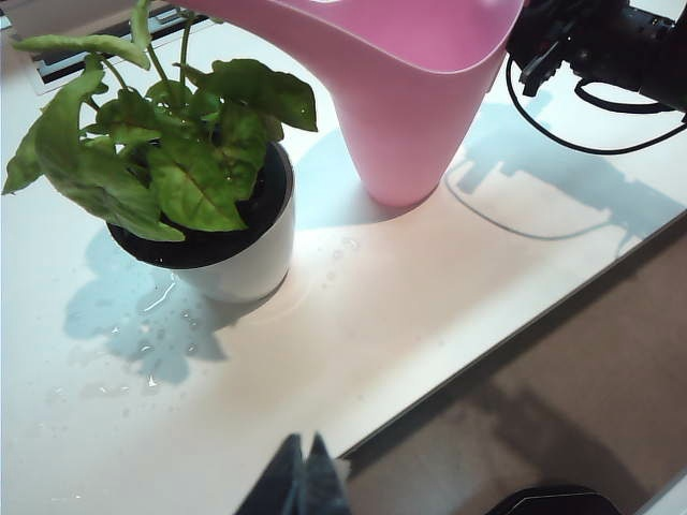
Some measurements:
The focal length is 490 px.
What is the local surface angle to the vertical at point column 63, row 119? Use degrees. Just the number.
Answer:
56
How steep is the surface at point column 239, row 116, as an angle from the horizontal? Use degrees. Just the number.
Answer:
13
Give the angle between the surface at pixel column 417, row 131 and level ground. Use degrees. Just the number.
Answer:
79
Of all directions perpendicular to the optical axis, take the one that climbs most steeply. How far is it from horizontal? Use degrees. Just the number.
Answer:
30
